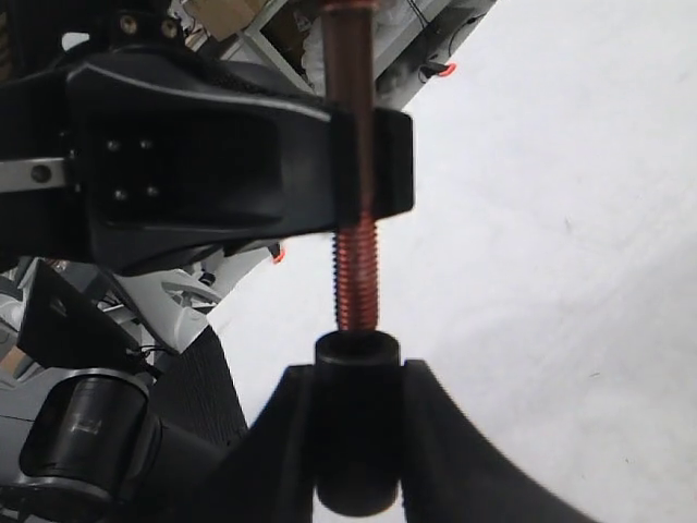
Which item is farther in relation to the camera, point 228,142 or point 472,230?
point 472,230

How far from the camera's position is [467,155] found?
0.547 m

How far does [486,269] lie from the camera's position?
43.3 cm

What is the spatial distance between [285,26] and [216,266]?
1366 mm

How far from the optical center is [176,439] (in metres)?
0.435

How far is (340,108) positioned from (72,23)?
11.7 cm

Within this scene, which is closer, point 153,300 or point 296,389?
point 296,389

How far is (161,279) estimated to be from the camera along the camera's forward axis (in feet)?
3.890

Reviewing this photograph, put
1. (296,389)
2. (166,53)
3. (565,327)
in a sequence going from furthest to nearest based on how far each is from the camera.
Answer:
1. (565,327)
2. (166,53)
3. (296,389)

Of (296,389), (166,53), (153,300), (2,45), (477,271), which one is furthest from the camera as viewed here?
(153,300)

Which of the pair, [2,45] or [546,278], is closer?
[2,45]

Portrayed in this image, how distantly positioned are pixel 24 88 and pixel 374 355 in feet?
0.357

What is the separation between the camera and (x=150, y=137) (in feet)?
0.428

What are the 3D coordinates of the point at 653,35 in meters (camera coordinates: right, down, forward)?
(0.263, -0.181, 0.471)

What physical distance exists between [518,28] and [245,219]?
0.615 meters

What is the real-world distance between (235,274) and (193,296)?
54.60 inches

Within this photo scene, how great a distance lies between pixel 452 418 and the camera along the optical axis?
85 mm

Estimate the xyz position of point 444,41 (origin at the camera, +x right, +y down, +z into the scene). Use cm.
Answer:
(46.5, -101.7, 272.2)

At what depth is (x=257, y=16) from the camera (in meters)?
2.280

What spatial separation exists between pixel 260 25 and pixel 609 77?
6.877 ft

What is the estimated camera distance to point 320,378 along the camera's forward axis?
10.4 cm

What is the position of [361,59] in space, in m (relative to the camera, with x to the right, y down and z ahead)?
(0.001, -0.033, 0.097)

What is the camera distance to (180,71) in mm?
120
